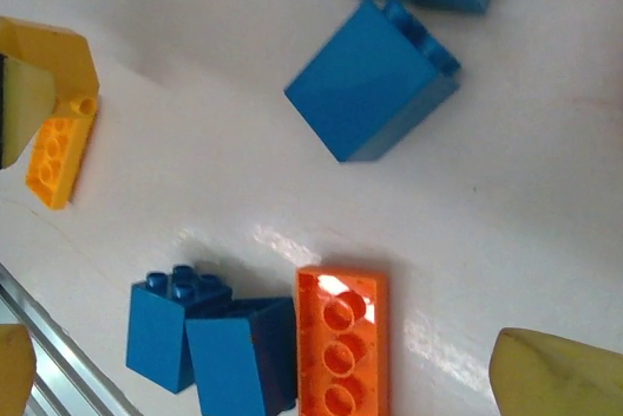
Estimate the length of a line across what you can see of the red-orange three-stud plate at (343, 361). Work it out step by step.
Actual size ≈ 3.4 cm
Edge pixels: (297, 362), (391, 362)
Size in pixels = 391 - 297 = 94 px
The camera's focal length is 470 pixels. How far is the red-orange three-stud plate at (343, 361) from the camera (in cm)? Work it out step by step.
Distance from the camera = focal length · actual size / size in pixels = 470 · 3.4 / 94 = 17.0 cm
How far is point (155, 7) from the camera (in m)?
0.23
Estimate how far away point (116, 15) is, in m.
0.24
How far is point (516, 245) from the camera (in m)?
0.14
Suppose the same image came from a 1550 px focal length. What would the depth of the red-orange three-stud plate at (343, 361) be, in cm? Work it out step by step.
Distance from the camera = focal length · actual size / size in pixels = 1550 · 3.4 / 94 = 56.1 cm
